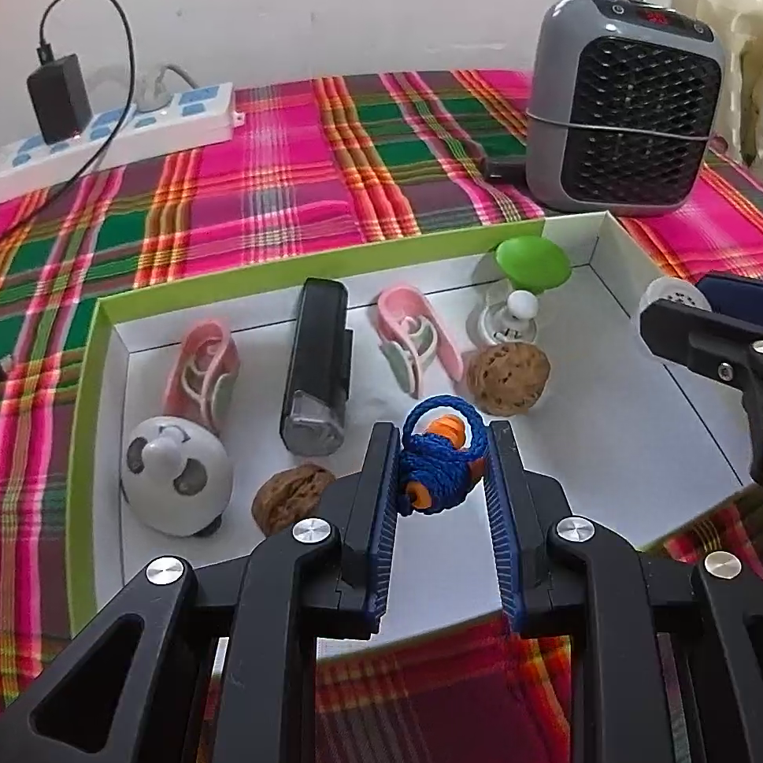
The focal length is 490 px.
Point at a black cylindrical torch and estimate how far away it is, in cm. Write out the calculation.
Location: (319, 377)
Endpoints: (289, 364), (351, 372)
Apparent span = √((351 - 289)² + (372 - 364)²) = 63 px
Real span ≈ 2.2 cm
Depth = focal length · real span / apparent span = 490 · 2.2 / 63 = 17.1 cm
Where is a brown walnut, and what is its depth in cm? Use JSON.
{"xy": [291, 497], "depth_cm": 13.0}
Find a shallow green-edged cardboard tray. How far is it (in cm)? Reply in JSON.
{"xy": [102, 409], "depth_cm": 14.8}
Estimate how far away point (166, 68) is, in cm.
33.6
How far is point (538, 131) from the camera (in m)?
0.251
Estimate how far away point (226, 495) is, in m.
0.137
